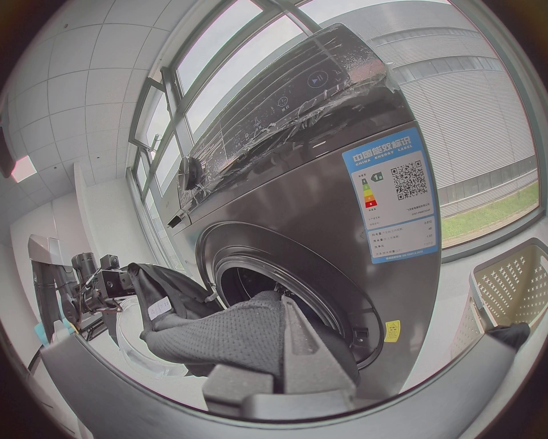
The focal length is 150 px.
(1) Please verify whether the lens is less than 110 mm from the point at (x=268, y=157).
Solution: no
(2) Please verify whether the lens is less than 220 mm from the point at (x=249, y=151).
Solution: yes
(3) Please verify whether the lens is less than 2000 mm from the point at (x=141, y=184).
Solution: no
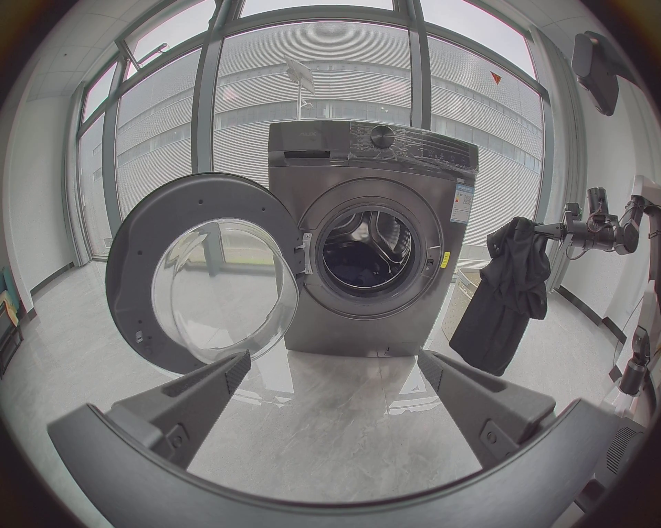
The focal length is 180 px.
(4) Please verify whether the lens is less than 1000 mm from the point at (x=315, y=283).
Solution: yes
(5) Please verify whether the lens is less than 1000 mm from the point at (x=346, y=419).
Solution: yes
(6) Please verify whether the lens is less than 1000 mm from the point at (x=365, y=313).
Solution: yes
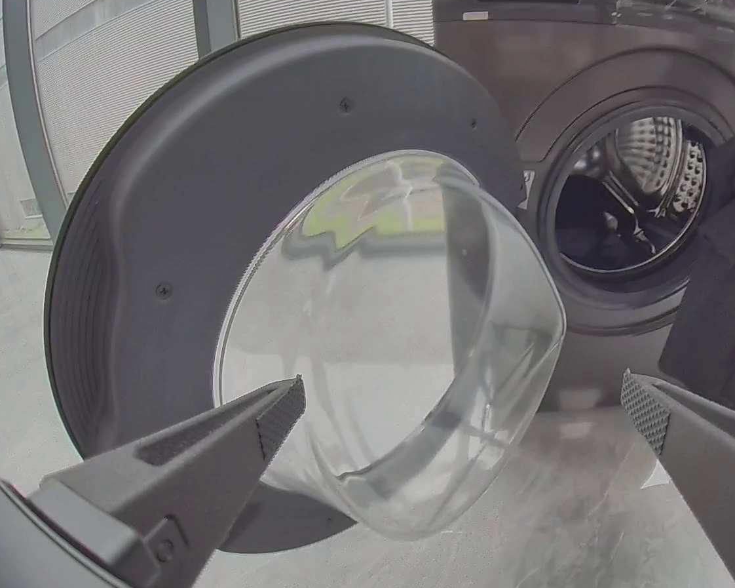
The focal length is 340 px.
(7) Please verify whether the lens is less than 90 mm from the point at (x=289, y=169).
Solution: no
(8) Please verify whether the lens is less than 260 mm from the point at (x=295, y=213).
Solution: yes
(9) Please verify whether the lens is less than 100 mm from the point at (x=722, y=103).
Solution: no
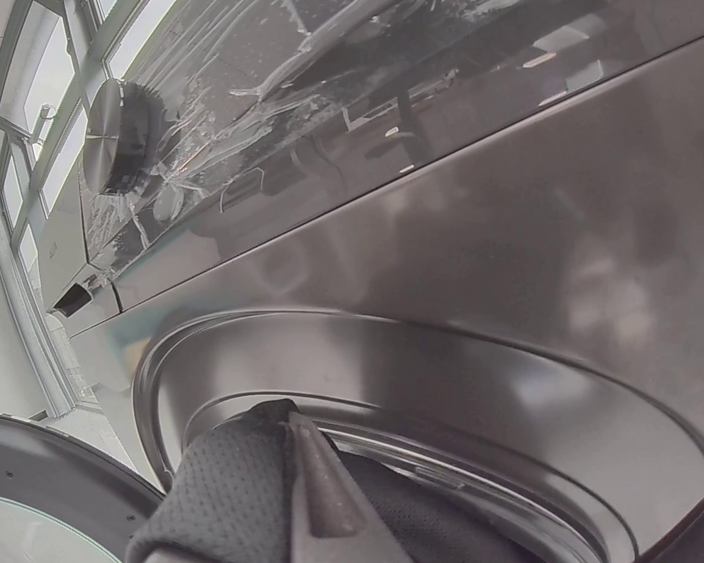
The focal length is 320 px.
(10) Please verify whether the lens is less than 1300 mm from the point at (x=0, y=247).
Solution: no
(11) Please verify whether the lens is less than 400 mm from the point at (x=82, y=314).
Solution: yes
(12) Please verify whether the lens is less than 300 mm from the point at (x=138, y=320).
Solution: yes
